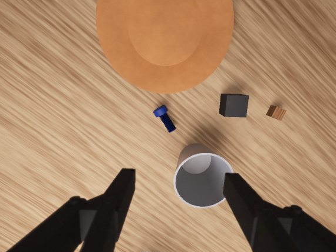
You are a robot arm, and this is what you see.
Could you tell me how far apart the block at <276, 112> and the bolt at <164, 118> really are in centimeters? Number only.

19.2

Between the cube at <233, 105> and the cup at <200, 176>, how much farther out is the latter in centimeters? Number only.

5.1

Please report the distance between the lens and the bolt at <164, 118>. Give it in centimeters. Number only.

33.2

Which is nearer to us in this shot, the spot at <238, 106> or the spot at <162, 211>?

spot at <238, 106>

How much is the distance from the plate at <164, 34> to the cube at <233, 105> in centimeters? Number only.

16.0

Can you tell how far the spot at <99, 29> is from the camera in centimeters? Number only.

29.8

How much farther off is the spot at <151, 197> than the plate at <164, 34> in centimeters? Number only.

7.2

